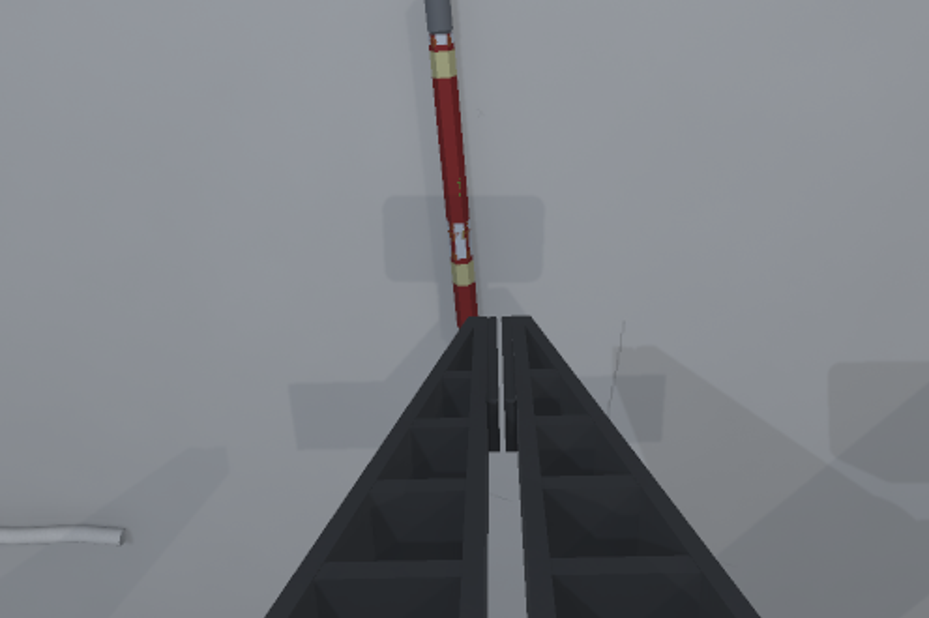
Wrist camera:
Measured against the claw, the surface at (414, 276) lies left.
To point right at the pencil, I need to shift 14 millimetres to the left and 20 millimetres up.
To line the gripper up with the surface at (17, 611), it should move 198 millimetres to the left and 179 millimetres down.
Measured against the claw, the surface at (236, 85) lies left.
